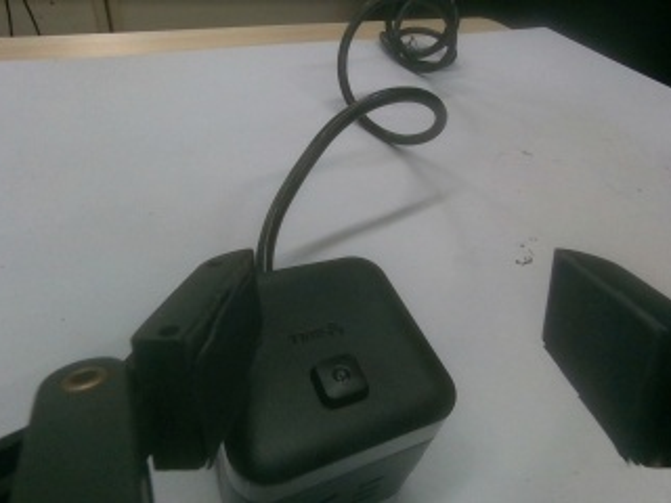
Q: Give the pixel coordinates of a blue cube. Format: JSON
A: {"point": null}
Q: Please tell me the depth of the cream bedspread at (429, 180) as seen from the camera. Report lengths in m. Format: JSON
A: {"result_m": null}
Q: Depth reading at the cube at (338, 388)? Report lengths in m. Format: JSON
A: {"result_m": 0.111}
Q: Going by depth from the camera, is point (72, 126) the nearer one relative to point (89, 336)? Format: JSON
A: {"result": false}
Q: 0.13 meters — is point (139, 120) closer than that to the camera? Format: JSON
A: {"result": false}
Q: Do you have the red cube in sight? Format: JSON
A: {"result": false}
